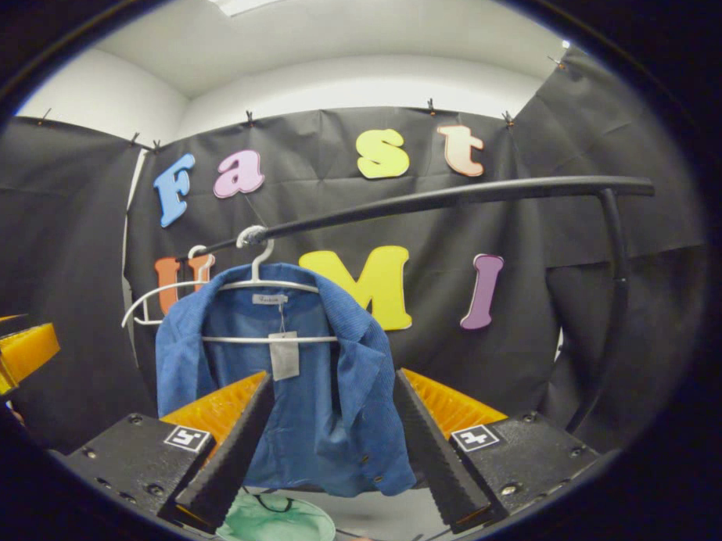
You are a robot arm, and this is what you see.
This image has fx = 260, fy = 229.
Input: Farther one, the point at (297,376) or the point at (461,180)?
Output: The point at (461,180)
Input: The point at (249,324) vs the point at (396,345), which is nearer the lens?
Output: The point at (249,324)
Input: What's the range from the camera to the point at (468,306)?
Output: 81.0 cm
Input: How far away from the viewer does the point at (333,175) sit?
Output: 84.8 cm
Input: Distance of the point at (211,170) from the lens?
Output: 80.6 cm
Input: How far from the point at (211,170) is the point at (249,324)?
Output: 84.1 cm
